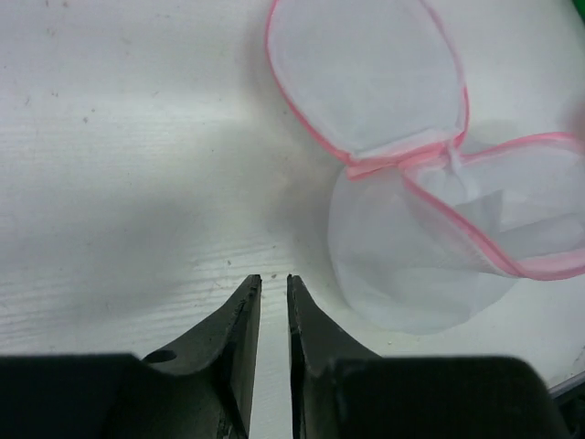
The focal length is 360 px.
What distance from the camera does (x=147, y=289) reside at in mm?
205

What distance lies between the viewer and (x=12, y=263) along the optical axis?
6.91 inches

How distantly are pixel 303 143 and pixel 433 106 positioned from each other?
109mm

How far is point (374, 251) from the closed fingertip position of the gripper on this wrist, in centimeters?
5.7

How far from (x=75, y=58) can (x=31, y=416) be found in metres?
0.206

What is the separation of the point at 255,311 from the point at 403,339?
0.216 m

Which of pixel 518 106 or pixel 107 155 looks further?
pixel 518 106

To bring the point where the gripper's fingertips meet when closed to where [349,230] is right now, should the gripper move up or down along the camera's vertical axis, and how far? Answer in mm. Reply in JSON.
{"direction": "up", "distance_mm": 20}

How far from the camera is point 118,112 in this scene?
193mm

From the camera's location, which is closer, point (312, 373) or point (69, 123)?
point (312, 373)

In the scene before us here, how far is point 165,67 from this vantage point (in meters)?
0.202

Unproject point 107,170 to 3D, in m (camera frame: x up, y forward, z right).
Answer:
(0.028, 0.192, -0.104)

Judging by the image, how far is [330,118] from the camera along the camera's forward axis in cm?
21.7

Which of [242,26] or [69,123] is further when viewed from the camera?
[242,26]

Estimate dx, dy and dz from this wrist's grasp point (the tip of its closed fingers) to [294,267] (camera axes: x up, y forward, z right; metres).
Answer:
(-0.007, 0.099, 0.006)

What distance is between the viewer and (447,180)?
218 mm

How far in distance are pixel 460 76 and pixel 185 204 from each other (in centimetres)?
23.2

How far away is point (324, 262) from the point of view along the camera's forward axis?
0.847 feet

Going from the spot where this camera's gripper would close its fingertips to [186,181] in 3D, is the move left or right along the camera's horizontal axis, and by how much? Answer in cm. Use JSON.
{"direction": "left", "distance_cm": 5.8}

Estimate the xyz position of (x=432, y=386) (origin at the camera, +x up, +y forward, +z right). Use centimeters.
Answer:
(-1.5, 3.2, 1.2)

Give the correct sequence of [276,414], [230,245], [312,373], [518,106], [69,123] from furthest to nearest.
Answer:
1. [518,106]
2. [276,414]
3. [230,245]
4. [69,123]
5. [312,373]

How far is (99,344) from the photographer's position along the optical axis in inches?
7.69

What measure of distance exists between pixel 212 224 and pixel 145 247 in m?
0.040

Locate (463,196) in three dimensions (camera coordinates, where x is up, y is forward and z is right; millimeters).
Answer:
(16, 214, 100)

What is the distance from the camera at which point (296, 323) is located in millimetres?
94

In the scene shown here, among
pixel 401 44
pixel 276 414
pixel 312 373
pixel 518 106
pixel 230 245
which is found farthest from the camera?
pixel 518 106

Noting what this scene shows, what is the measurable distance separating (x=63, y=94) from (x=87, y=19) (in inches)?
1.64
